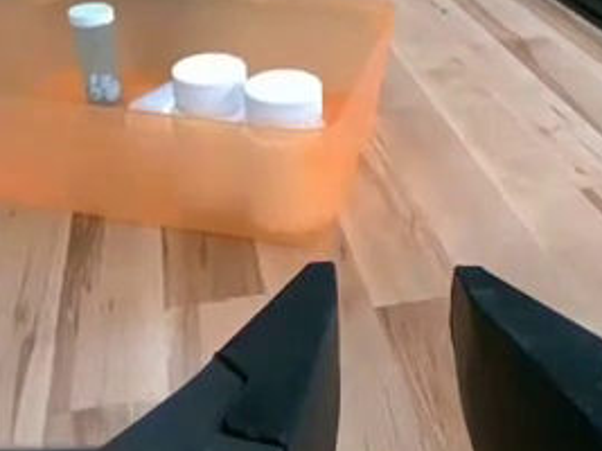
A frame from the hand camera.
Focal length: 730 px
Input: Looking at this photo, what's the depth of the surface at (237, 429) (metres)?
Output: 0.063 m
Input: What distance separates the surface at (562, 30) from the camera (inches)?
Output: 22.9 in
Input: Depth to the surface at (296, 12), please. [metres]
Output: 0.465 m
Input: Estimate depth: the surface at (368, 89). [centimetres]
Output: 39.2 cm
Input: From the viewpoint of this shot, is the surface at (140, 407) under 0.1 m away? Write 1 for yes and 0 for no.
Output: 0
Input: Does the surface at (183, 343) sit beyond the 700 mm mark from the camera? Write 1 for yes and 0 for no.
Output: 0
